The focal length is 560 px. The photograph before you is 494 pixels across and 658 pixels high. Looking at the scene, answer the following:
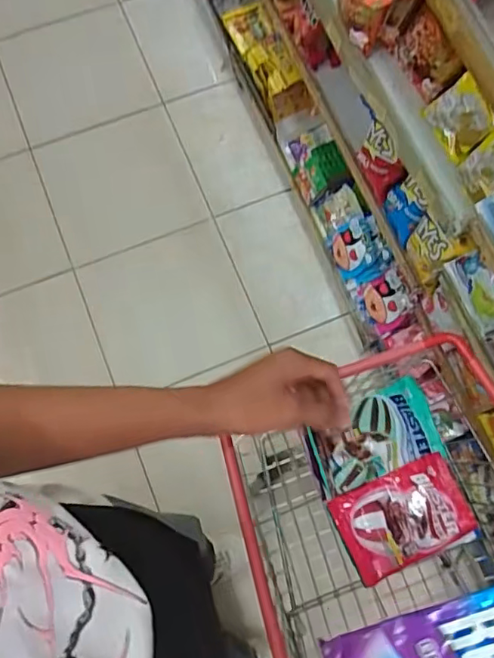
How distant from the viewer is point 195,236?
1.53m

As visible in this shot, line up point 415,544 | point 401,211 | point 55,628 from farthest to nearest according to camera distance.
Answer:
1. point 401,211
2. point 415,544
3. point 55,628

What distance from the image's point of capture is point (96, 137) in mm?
1666

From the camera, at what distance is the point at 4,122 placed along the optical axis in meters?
1.77

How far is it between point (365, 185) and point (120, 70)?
3.189ft

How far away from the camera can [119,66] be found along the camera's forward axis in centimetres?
171.6

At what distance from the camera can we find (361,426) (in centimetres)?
83.9

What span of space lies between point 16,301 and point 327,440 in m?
1.03

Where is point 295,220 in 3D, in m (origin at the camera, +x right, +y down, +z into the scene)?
(0.132, -0.283, 1.490)

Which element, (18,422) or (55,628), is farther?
(18,422)

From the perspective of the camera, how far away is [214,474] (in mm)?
1109

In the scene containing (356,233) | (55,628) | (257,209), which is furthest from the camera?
(257,209)

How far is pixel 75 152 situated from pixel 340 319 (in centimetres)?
89.5

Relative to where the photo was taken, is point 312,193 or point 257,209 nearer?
point 312,193

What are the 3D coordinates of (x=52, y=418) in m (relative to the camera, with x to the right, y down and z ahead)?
(-0.135, 0.064, 0.401)

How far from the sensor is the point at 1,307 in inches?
60.42

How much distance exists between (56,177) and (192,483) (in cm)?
100.5

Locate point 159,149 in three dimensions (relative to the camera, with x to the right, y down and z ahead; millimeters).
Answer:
(-239, -495, 1625)

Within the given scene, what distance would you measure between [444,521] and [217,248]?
0.96 m

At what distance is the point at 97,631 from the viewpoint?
341mm

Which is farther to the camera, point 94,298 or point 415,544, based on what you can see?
point 94,298

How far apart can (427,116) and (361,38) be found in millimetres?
162

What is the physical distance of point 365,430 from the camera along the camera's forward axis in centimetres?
83.7
